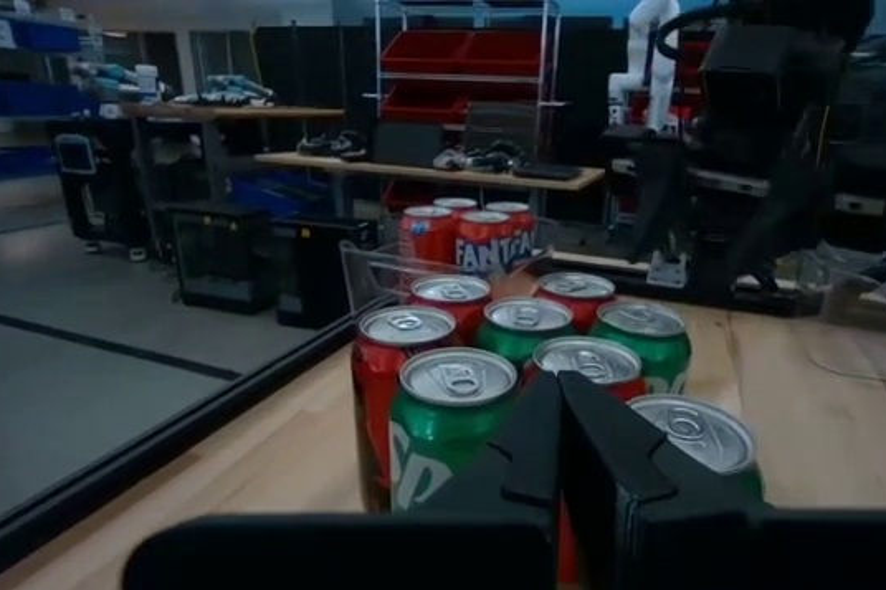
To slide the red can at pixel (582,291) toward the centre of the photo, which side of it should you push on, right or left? right
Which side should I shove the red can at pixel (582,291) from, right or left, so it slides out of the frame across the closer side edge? left
